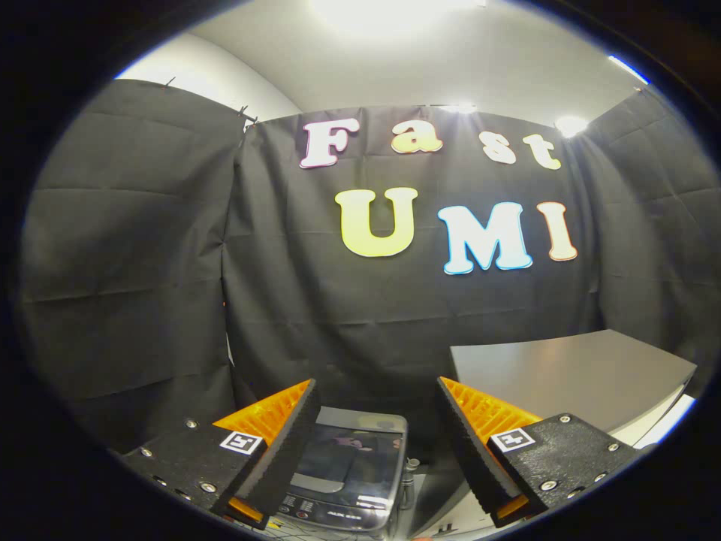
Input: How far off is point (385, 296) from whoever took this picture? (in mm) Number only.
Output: 890
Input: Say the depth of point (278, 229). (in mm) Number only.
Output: 930
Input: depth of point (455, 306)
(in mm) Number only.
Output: 857
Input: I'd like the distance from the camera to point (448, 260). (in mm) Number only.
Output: 891
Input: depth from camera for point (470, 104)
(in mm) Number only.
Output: 2137
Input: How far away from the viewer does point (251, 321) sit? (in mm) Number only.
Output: 852
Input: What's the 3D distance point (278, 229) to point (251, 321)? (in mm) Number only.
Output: 421
